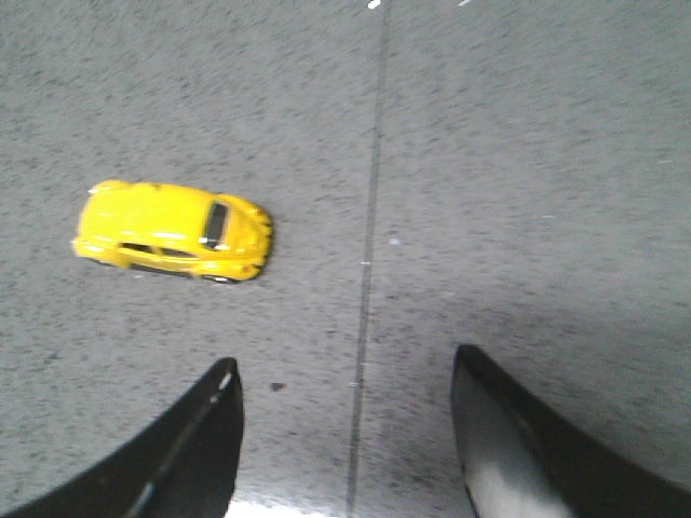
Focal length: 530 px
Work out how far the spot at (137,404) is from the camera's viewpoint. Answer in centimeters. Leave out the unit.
27.6
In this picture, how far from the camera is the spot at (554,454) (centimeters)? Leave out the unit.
7.3
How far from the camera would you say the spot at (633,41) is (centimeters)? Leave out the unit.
32.5
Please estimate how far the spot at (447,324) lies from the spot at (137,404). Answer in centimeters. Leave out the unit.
16.5
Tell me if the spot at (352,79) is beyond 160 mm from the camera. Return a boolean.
true
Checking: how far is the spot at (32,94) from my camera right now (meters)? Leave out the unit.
0.359
